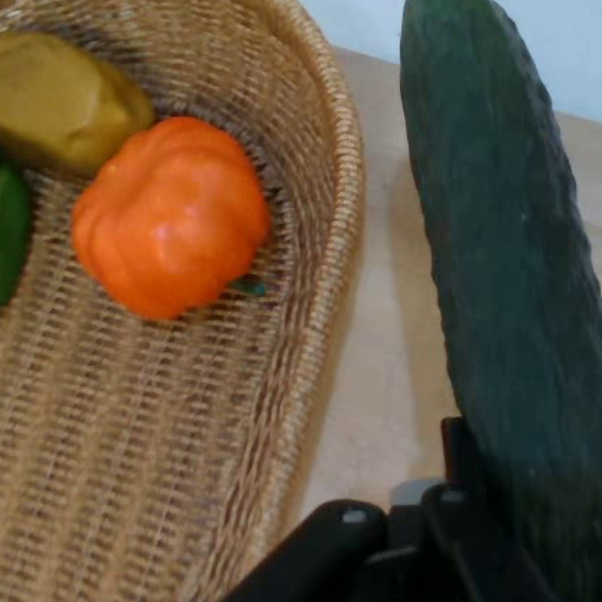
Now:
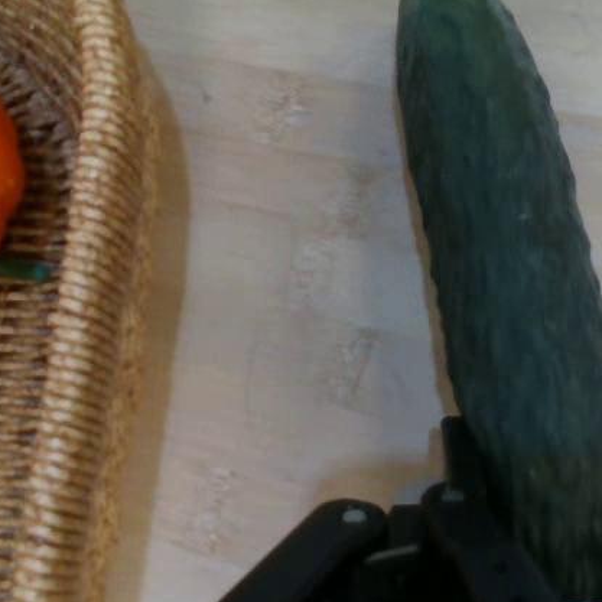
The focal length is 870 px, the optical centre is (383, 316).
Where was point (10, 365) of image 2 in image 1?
[230, 349]
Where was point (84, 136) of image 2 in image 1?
[336, 223]
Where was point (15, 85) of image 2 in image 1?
[254, 157]
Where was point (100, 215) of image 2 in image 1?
[339, 272]
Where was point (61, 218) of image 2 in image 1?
[276, 255]
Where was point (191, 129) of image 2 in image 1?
[370, 205]
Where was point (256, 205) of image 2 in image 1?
[408, 265]
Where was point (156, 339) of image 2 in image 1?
[329, 347]
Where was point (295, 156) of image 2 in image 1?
hidden
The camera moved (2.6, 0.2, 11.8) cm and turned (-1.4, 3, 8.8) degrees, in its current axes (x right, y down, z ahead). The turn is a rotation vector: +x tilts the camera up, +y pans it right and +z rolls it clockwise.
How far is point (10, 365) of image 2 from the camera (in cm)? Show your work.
Same point in image 1: (230, 349)
Lens distortion: small
Corrected for the turn = (230, 349) rotated by (1.4, -3, -8.8) degrees = (188, 355)
Parallax in x = 188 - 10 = 178 px
Pixels from centre = 188 - 383 = -195 px
Depth = (focal length · move right - pixels from centre · move ahead) / parallax = (870 · 2.6 - (-195) · 11.8) / 178 = (2262 - (-2301)) / 178 = 4563 / 178 = 25.6 cm
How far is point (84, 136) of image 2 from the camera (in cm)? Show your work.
Same point in image 1: (336, 223)
Lens distortion: small
Corrected for the turn = (336, 223) rotated by (1.4, -3, -8.8) degrees = (275, 213)
Parallax in x = 275 - 84 = 191 px
Pixels from centre = 275 - 383 = -108 px
Depth = (focal length · move right - pixels from centre · move ahead) / parallax = (870 · 2.6 - (-108) · 11.8) / 191 = (2262 - (-1274.4)) / 191 = 3536.4 / 191 = 18.5 cm
